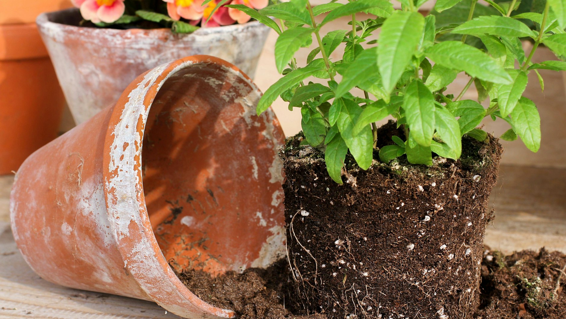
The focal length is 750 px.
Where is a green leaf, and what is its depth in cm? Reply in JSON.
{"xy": [468, 61], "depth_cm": 34.2}
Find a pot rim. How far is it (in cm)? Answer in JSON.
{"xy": [134, 32], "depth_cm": 51.4}
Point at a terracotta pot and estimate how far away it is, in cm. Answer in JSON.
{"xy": [132, 55], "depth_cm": 51.9}
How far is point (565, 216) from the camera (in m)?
0.584
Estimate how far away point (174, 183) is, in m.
0.526
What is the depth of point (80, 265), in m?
0.442
